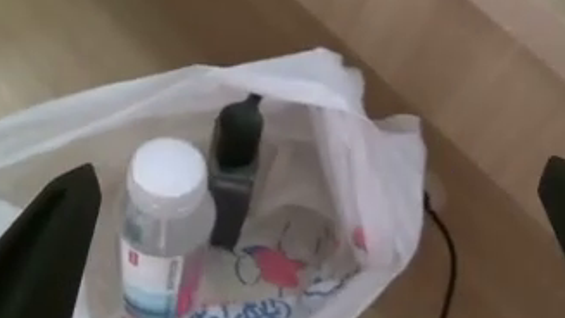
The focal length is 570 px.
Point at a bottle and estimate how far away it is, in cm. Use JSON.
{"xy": [168, 203], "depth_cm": 28.0}
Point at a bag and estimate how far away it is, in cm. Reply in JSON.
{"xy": [318, 265], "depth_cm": 49.7}
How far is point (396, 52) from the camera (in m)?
0.588
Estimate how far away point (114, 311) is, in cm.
43.5
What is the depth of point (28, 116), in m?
0.379
